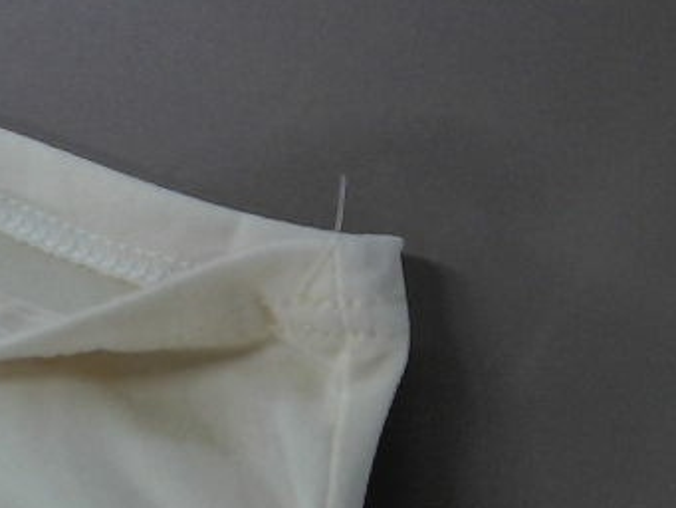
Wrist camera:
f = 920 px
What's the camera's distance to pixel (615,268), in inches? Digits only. 7
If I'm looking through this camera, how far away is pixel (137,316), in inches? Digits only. 7
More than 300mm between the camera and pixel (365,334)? no
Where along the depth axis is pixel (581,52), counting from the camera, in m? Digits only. 0.18
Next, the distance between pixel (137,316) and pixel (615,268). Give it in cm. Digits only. 9
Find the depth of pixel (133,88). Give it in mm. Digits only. 196
